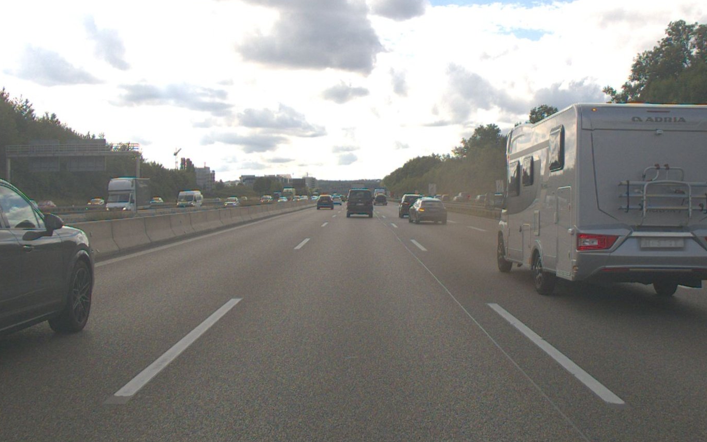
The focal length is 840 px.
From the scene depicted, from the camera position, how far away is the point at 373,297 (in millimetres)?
12631

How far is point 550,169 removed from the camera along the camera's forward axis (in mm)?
12883

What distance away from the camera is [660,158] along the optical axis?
10.2m

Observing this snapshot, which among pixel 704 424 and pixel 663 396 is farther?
pixel 663 396

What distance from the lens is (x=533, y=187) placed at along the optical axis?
1396cm

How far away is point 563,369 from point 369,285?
7.16 m

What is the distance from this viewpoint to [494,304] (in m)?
11.9

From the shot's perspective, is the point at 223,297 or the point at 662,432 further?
the point at 223,297

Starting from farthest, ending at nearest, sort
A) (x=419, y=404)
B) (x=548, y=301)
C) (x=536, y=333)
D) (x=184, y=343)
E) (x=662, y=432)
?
(x=548, y=301)
(x=536, y=333)
(x=184, y=343)
(x=419, y=404)
(x=662, y=432)

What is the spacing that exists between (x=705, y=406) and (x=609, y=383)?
880 mm

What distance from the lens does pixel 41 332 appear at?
8695 mm

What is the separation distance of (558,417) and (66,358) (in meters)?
4.64

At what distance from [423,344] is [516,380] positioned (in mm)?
1917

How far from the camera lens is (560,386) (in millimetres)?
6836

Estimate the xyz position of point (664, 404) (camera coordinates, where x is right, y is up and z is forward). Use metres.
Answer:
(2.32, -1.31, 6.22)

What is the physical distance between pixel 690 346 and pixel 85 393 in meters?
5.95

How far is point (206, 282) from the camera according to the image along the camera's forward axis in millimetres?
14673

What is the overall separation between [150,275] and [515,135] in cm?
739

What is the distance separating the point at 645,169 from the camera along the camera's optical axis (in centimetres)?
1020

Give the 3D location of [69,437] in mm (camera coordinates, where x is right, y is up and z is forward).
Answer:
(-1800, -1307, 5403)

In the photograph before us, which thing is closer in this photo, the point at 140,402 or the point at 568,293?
the point at 140,402

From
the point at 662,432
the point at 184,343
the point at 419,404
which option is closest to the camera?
the point at 662,432

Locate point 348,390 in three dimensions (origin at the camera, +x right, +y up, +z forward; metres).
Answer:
(-0.04, -1.28, 6.68)
